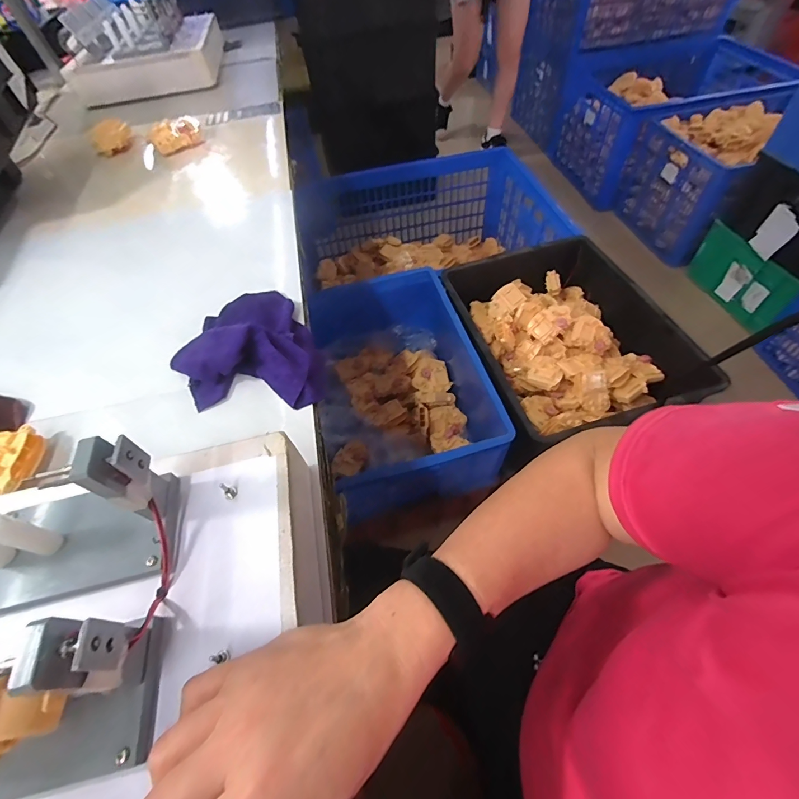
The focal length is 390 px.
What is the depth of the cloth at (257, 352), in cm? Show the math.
Edges: (170, 362), (323, 362)
Physical size ≈ 17.2 cm
Apparent size = 323 - 170 = 153 px
Depth = focal length · physical size / apparent size = 390 · 17.2 / 153 = 43.8 cm
